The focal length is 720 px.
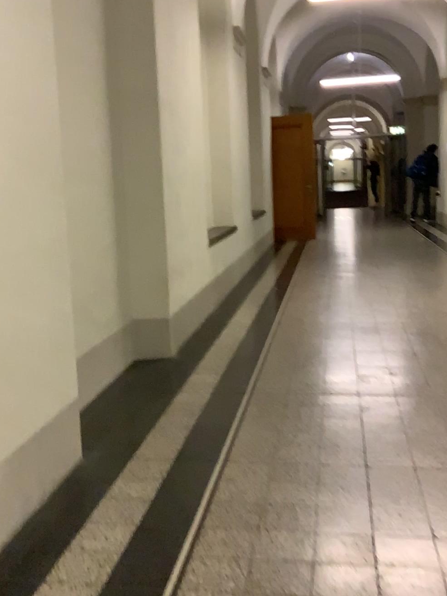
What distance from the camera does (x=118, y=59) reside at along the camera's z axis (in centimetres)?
473

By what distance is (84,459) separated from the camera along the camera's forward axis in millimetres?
3318

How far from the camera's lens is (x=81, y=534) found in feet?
8.63

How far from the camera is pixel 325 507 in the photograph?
2784 millimetres

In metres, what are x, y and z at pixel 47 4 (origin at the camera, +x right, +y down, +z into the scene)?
(-0.73, -1.22, 2.91)

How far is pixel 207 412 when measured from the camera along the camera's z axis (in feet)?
12.8

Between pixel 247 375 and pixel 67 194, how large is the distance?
1.69 metres

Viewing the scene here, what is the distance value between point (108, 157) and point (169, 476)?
2.43m

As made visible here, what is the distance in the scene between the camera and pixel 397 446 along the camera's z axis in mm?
3362

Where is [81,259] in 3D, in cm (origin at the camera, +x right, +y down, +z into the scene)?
(-74, -20, 371)

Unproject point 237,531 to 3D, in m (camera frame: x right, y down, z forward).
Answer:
(0.05, 0.83, 2.62)

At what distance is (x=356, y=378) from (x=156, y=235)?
1.65 metres

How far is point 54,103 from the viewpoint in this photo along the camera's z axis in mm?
2976

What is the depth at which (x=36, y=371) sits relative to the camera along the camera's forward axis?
281 centimetres

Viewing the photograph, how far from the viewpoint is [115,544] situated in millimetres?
2552
